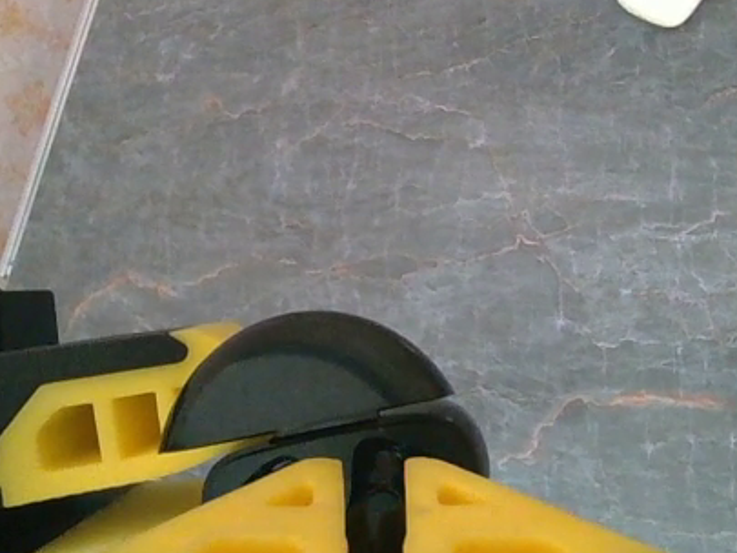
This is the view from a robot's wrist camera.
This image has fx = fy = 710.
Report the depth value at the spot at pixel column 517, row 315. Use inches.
Depth: 16.3 inches.
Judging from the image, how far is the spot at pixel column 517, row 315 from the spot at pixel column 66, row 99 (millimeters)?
roughly 459 millimeters
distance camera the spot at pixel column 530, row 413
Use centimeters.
It's roughly 40.7 centimeters from the lens.
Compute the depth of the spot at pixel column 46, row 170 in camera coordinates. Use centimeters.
About 63.9 centimeters.
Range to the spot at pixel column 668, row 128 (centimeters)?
38.1 centimeters.
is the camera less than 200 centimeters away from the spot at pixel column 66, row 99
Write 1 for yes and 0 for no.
1
